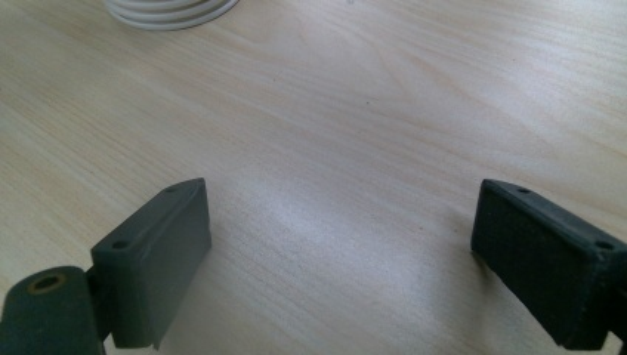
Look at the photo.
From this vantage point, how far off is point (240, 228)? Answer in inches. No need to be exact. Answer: Somewhere near 4 in.
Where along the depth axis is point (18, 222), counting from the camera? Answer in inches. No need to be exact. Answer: It's 4 in away.
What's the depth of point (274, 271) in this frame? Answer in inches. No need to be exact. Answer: The camera is 4 in from point (274, 271).
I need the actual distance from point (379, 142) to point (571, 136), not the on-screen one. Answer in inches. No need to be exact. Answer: ~3 in
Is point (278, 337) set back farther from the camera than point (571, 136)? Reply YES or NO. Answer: NO
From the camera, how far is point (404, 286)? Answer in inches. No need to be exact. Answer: I'd estimate 4 in.
